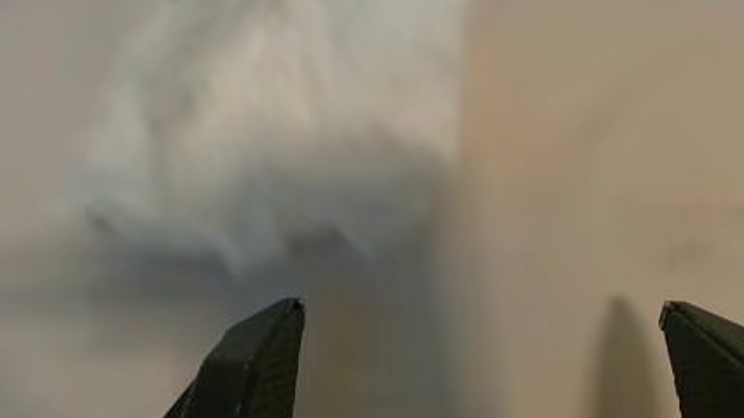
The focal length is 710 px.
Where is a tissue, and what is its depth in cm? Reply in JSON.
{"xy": [283, 90], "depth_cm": 12.5}
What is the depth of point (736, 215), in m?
0.130
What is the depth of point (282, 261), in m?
0.122
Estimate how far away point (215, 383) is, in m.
0.076
